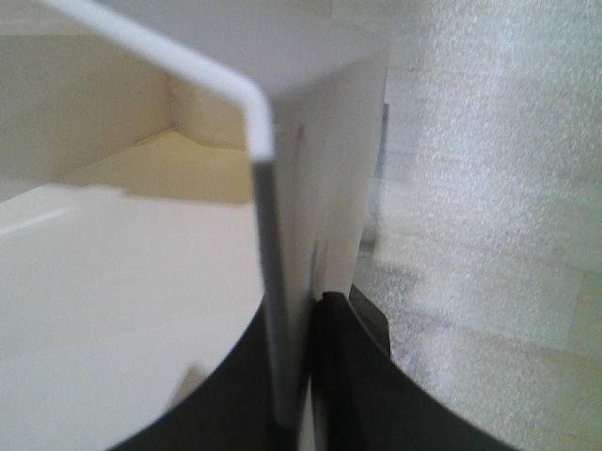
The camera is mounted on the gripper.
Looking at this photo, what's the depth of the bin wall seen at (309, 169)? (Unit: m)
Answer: approximately 0.090 m
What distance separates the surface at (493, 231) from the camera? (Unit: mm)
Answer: approximately 666 mm
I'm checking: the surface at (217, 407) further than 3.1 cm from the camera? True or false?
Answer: true
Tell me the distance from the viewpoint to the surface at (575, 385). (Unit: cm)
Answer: approximately 68.2 cm
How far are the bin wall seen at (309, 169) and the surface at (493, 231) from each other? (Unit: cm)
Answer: approximately 63.7 cm
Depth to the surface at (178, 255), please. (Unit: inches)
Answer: approximately 12.2 in
